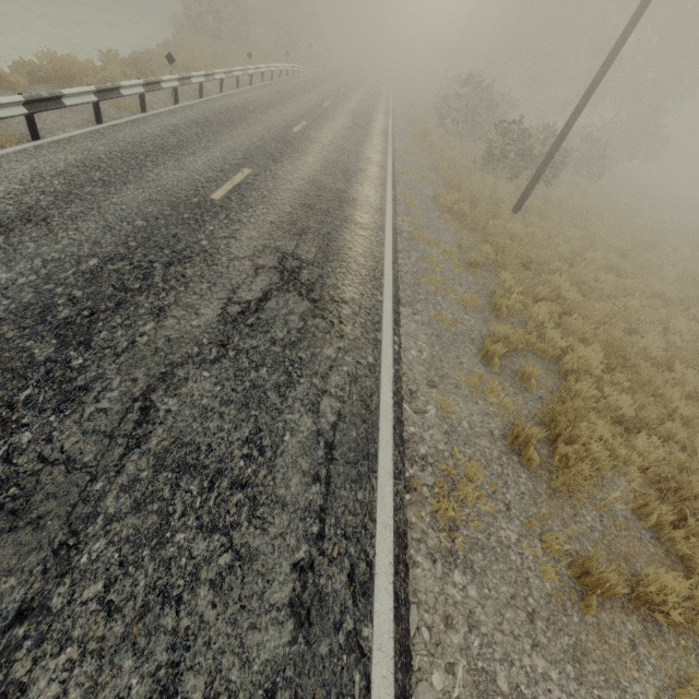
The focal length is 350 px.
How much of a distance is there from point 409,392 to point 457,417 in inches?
27.9

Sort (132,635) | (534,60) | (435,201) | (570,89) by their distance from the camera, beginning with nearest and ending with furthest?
(132,635) < (435,201) < (534,60) < (570,89)

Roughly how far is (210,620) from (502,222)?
12.0 metres

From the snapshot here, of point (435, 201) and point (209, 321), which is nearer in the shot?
point (209, 321)

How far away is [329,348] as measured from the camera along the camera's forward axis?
4637 mm

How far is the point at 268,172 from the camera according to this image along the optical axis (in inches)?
343

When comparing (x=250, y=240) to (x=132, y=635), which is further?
(x=250, y=240)

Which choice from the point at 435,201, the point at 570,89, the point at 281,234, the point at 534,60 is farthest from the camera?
the point at 570,89

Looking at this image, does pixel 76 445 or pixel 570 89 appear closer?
pixel 76 445

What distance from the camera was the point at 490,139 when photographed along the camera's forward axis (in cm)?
1602

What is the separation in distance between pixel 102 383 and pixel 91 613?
189cm

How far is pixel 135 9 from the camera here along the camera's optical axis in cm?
3341

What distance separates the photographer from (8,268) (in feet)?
13.4

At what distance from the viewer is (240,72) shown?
15406 millimetres

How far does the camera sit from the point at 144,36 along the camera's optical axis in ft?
76.2

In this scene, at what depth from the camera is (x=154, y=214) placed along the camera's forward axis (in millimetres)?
5805

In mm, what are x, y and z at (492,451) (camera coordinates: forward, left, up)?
(4371, -1783, -1277)

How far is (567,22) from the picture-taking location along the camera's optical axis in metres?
33.6

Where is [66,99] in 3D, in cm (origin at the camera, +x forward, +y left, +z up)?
(720, 583, 514)

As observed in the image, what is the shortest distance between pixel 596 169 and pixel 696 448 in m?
25.8
